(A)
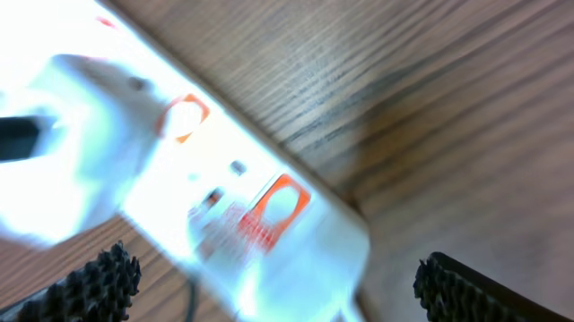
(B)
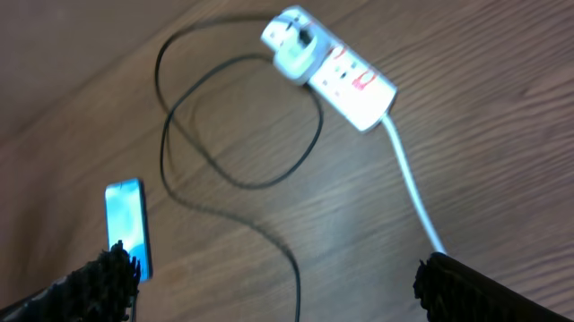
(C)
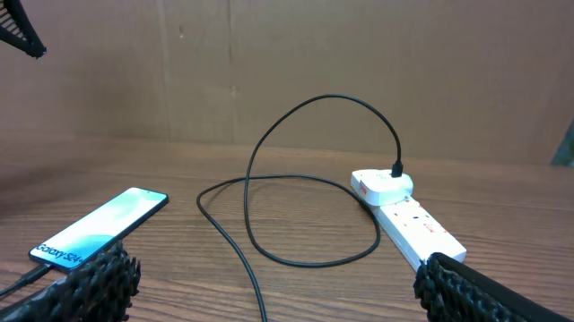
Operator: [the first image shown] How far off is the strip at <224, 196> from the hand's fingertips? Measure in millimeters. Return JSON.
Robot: {"result_mm": 43}
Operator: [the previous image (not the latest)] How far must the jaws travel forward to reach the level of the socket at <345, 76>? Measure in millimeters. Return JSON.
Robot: {"result_mm": 310}
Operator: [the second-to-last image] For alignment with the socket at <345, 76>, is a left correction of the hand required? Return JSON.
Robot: {"result": false}
